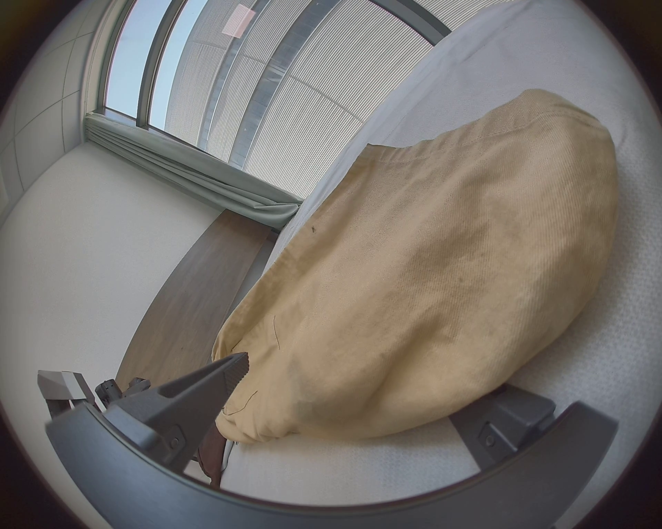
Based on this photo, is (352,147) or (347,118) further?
(347,118)

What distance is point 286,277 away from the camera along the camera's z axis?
0.765 ft

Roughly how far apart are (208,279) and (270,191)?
0.672m

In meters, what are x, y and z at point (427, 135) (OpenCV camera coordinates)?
(0.100, -0.134, 0.145)

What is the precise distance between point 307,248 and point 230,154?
1.292m

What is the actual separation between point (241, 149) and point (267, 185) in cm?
32.6

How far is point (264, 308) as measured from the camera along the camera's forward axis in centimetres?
25.1

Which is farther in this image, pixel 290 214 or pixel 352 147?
pixel 290 214

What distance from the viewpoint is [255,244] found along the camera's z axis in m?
1.191

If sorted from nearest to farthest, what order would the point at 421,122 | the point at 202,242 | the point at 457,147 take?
the point at 457,147 < the point at 421,122 < the point at 202,242

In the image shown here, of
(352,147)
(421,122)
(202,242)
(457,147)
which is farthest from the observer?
(202,242)

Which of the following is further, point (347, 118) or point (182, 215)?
point (182, 215)

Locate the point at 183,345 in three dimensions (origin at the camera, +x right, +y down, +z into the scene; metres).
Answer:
(-0.695, 0.381, 0.657)

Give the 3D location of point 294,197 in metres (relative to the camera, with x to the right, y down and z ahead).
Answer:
(-0.238, -0.459, 1.150)

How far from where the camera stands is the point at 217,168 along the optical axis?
3.147ft

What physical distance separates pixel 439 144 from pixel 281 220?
117.4cm

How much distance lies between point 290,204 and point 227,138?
0.649 metres

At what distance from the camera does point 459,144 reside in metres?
0.090

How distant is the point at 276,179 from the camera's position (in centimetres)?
112.7

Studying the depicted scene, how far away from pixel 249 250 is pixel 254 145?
0.694 metres

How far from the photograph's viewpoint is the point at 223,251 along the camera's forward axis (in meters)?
1.031

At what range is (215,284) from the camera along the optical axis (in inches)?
35.68

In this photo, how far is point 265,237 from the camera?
126.5 cm
